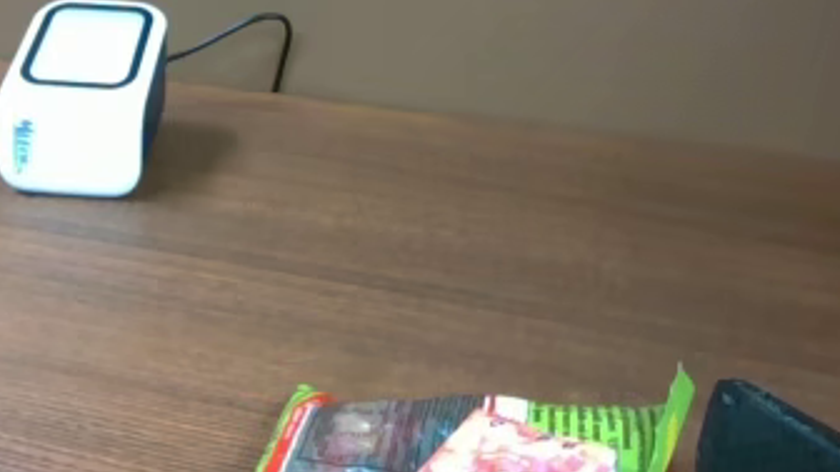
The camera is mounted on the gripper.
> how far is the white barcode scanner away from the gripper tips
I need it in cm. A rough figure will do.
41 centimeters in a straight line.
